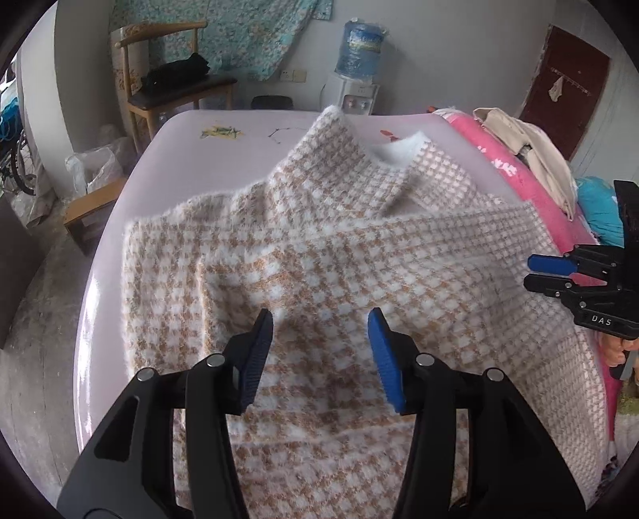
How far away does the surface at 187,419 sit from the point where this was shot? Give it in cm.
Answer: about 4.7 centimetres
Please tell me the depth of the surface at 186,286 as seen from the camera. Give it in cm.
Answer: about 13.8 centimetres
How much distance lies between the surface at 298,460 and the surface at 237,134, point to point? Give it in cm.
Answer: about 36.2 centimetres
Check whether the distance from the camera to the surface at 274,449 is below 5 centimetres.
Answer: no
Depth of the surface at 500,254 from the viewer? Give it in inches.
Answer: about 7.7 inches
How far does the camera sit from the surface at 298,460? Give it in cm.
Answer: about 8.9 centimetres
